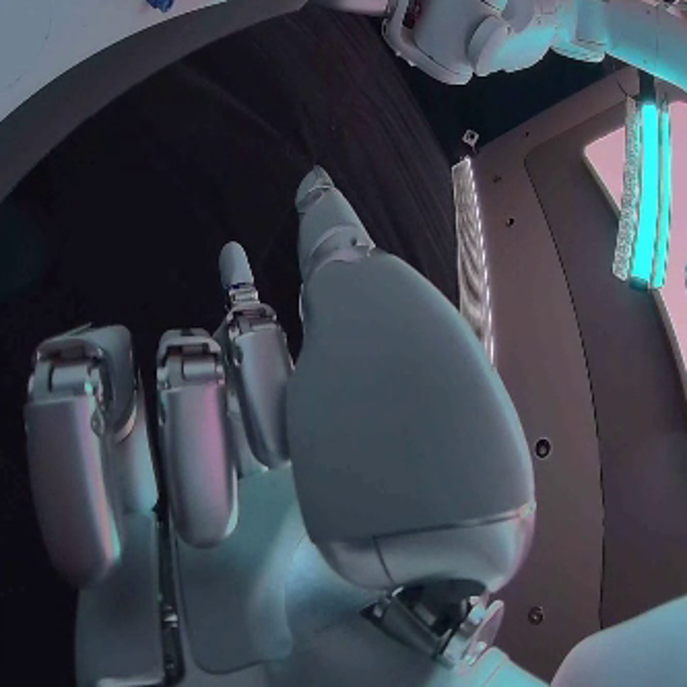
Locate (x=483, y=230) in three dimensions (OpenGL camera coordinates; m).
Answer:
(1.113, 0.676, -1.970)

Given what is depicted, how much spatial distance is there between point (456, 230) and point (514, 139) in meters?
1.001

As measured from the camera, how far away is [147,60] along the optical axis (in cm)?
20.9

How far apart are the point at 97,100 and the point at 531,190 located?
7.984 feet

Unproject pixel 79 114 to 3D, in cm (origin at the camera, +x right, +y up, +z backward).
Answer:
(-27.0, 18.4, -16.1)

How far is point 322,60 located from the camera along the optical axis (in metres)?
1.082

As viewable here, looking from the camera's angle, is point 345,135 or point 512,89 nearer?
point 345,135

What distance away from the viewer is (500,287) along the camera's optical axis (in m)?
1.663

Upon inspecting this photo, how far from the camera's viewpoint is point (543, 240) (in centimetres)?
153.6

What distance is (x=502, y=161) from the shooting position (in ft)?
6.889

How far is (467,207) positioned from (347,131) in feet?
4.993

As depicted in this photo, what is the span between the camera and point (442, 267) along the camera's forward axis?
1742mm

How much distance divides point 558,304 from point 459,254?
88.0 centimetres

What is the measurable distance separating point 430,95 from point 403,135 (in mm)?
1066

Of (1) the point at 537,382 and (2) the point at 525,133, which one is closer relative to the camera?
(1) the point at 537,382

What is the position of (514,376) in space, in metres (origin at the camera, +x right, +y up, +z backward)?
(0.930, -0.161, -1.378)

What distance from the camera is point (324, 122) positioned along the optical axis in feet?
3.283

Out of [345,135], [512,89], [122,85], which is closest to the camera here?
[122,85]

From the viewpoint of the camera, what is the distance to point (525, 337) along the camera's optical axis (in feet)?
4.645

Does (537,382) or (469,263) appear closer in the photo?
(537,382)

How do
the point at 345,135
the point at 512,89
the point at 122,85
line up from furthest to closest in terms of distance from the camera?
the point at 512,89 → the point at 345,135 → the point at 122,85

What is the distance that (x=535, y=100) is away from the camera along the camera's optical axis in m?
1.920

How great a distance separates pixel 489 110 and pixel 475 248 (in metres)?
1.336
